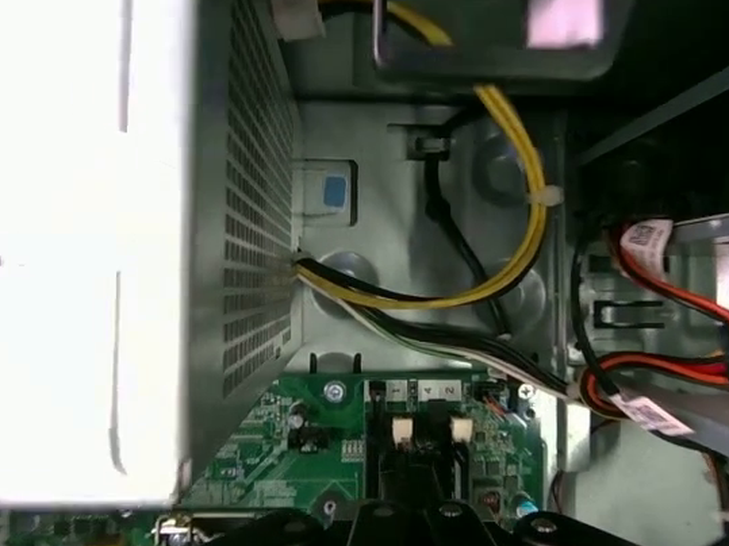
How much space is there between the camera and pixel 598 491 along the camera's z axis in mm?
221

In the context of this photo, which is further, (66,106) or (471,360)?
(471,360)

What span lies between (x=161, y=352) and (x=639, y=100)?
0.202 m

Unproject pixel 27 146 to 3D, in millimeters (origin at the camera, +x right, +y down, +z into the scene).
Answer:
(-38, -14, 61)

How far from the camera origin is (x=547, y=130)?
21.4 centimetres

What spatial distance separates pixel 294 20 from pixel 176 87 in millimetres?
77

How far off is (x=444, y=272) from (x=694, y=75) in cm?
10.8

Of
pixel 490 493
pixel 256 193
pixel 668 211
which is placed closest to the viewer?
pixel 256 193

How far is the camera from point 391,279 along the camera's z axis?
21.5 cm

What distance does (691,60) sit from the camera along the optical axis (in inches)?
6.01

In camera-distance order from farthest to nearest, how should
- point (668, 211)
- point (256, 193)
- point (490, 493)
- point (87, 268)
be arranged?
point (490, 493), point (668, 211), point (256, 193), point (87, 268)

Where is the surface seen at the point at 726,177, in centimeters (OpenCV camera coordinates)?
(9.0, -2.4, 13.0)

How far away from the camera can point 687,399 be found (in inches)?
5.57

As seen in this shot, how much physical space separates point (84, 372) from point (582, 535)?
8.7cm

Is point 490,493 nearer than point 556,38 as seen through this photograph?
No

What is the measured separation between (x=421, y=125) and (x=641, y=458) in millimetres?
167

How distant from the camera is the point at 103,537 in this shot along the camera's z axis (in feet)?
0.648

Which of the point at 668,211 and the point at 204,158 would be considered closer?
the point at 204,158

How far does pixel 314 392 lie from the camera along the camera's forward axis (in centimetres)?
20.3

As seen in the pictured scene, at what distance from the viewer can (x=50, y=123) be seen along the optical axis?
6.1 centimetres

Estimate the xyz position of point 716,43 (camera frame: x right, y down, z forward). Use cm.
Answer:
(9.4, -6.1, 13.9)

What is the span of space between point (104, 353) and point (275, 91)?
91 millimetres

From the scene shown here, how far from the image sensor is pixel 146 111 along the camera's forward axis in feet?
0.201
